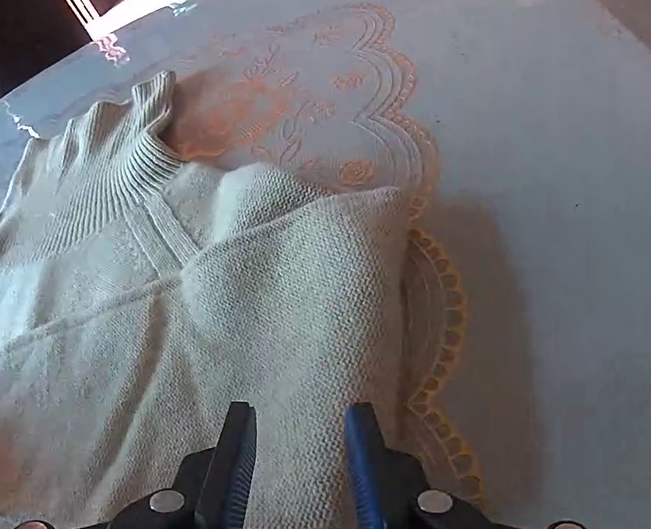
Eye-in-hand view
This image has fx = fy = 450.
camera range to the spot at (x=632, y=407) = 0.139 metres
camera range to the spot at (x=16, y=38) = 2.278 metres
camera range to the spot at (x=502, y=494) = 0.139 metres
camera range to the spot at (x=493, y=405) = 0.159 metres
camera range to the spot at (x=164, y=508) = 0.072 metres
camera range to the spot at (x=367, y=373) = 0.151 metres
